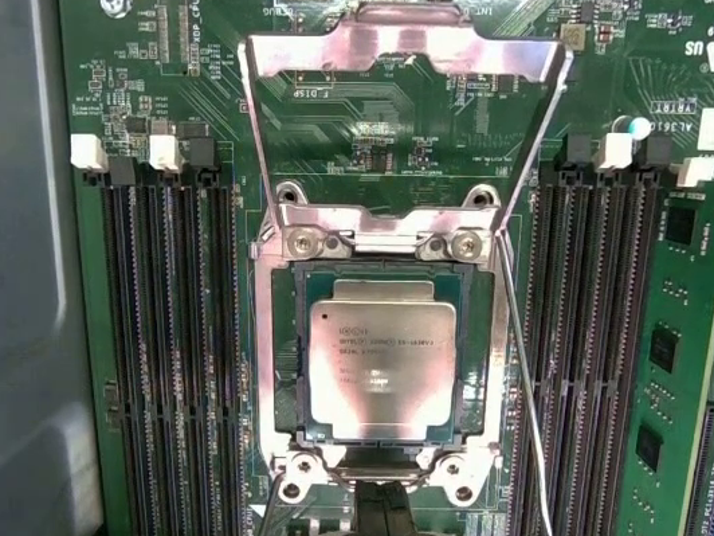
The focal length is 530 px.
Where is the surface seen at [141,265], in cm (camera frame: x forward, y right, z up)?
(15.5, -6.3, 0.1)

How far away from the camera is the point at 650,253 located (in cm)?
15.0

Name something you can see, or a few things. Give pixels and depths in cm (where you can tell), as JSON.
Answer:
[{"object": "cpu", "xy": [381, 367], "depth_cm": 15.3}, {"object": "green memory card", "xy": [673, 353], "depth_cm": 14.0}, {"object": "cover", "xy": [403, 51]}, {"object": "socket", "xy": [286, 353], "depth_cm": 16.0}]

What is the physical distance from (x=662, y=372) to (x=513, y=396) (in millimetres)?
41

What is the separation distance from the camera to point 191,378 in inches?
6.37

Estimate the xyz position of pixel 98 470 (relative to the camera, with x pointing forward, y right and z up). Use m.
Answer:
(0.171, -0.085, -0.067)

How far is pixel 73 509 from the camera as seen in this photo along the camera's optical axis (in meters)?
0.166

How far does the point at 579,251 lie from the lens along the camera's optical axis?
0.152m

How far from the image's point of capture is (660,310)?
0.146m

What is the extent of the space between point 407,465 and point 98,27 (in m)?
0.153

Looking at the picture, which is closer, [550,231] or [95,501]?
[550,231]

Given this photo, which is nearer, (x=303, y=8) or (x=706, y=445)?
(x=303, y=8)

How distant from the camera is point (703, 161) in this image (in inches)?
5.10

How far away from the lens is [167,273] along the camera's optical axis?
15.5 cm

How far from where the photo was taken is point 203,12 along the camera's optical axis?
14.3 cm

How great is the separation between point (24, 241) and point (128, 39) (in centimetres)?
6.1

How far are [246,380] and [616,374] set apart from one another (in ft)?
0.367
